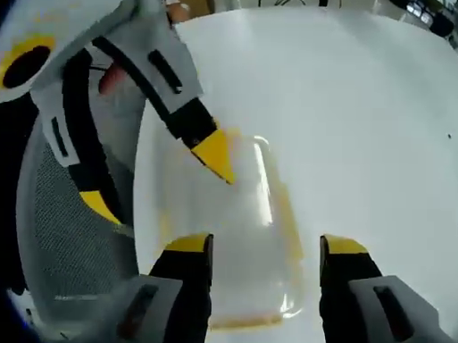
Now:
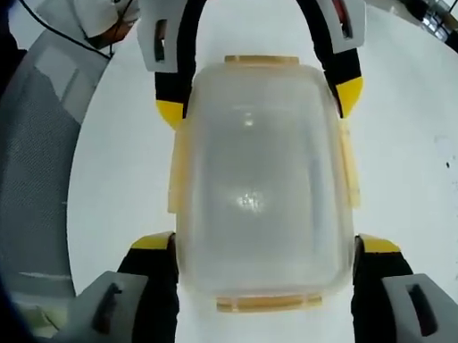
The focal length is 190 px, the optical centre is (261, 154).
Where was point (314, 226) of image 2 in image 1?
[367, 189]
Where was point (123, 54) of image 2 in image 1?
hidden
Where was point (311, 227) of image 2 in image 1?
[365, 190]
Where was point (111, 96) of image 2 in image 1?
hidden
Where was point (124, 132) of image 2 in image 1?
hidden
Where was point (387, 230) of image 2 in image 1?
[415, 187]
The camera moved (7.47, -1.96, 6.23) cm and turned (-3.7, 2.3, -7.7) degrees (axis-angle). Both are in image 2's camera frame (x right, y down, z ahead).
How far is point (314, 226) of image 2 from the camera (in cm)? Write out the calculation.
In image 1: (367, 189)
Lens distortion: too large to triangulate
Estimated depth ~ 17.1 cm
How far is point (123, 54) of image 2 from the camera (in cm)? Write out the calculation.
In image 1: hidden, so can't triangulate
Estimated depth ~ 24.4 cm
